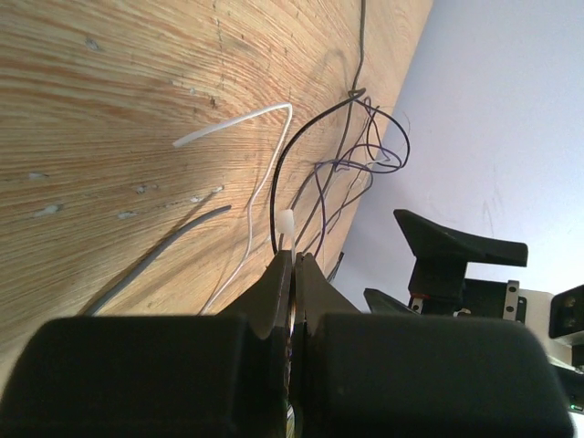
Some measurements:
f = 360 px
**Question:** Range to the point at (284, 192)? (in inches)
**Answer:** 9.9 inches

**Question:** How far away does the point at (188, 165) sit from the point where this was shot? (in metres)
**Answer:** 0.131 metres

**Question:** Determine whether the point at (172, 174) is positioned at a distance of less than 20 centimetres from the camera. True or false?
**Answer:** True

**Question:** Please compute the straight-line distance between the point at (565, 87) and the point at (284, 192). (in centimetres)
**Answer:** 68.2 centimetres

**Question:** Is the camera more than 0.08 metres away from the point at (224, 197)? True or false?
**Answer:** True

